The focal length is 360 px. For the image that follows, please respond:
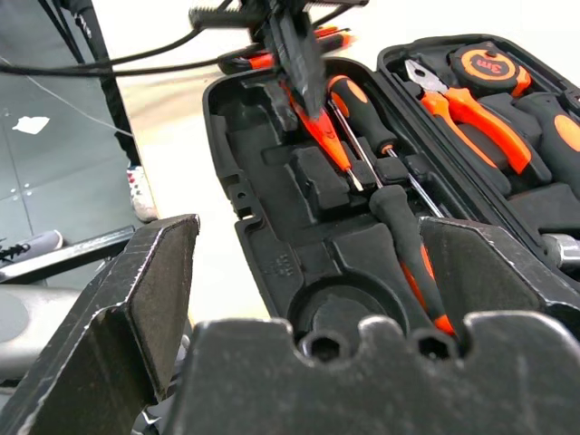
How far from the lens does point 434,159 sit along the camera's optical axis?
0.779 feet

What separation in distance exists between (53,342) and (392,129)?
250 millimetres

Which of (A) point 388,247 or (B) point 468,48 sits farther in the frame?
(B) point 468,48

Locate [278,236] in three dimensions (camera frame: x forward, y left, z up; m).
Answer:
(0.220, 0.005, -0.013)

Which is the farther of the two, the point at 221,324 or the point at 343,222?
the point at 343,222

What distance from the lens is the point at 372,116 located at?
0.867 feet

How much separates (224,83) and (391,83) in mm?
130

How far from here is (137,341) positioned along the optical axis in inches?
2.37

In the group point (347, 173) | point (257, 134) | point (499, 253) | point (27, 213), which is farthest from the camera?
point (27, 213)

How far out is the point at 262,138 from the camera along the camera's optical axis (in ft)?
0.895

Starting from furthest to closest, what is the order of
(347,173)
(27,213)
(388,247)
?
(27,213)
(347,173)
(388,247)

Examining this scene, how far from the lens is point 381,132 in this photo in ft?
0.836

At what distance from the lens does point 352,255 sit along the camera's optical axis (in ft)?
0.644

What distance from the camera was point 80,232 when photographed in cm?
106.5

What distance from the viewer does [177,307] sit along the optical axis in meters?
0.079

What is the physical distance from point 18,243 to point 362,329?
4.078 ft

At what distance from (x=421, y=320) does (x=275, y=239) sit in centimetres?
8.5

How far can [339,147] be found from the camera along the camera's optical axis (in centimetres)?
24.3

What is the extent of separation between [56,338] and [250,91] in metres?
0.261

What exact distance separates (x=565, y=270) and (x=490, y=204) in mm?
53

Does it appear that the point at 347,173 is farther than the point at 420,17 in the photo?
No

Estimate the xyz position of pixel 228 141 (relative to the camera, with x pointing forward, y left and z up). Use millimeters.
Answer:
(259, 42, 52)

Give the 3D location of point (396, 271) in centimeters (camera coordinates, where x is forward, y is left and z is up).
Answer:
(19.1, -5.8, -3.0)
